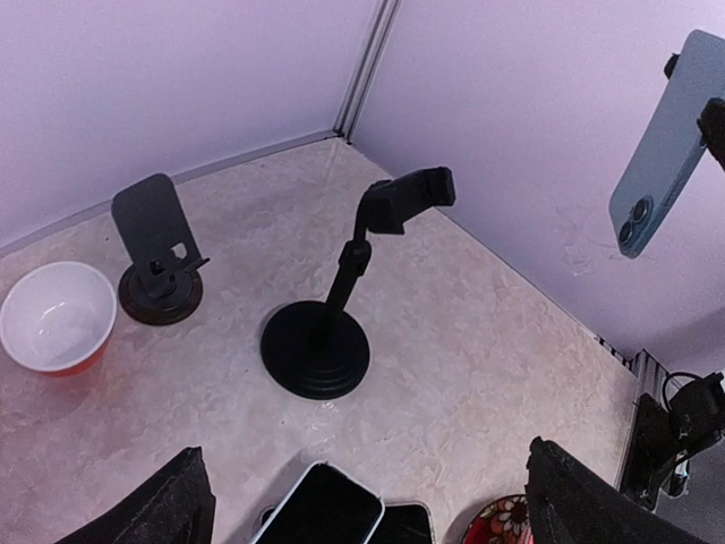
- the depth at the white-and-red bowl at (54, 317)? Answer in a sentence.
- The camera is separated from the white-and-red bowl at (54, 317) by 12.0in.
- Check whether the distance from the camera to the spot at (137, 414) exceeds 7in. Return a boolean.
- true
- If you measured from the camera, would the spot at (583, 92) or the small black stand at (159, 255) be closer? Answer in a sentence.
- Between the spot at (583, 92) and the small black stand at (159, 255), the one closer to the camera is the small black stand at (159, 255).
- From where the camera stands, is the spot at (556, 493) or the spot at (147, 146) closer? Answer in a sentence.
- Comparing the spot at (556, 493) and the spot at (147, 146), the smaller distance from the camera belongs to the spot at (556, 493).
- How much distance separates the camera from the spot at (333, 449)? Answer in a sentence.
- From where the picture was taken, the spot at (333, 449) is about 13.4in away.
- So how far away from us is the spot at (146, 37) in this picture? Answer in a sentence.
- The spot at (146, 37) has a depth from the camera of 14.3in.
